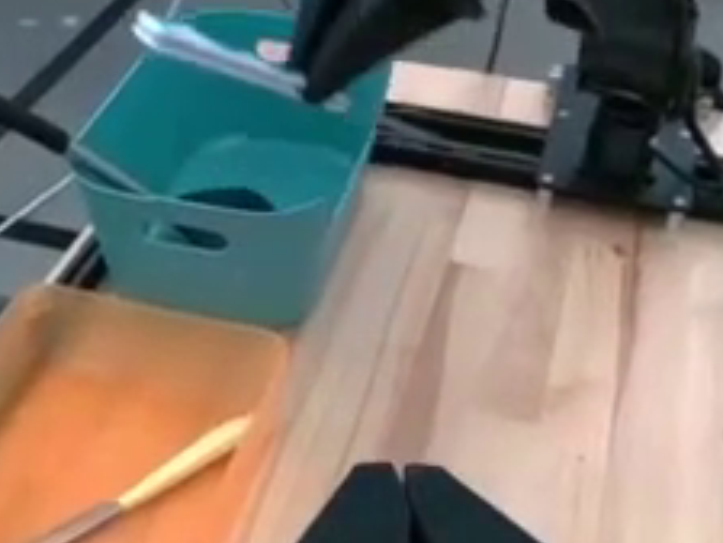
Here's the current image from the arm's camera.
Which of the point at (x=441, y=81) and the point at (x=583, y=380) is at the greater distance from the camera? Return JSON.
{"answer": "point at (x=441, y=81)"}

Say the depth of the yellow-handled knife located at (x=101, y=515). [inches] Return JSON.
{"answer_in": 23.9}

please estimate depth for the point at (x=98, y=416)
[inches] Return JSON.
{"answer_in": 26.6}

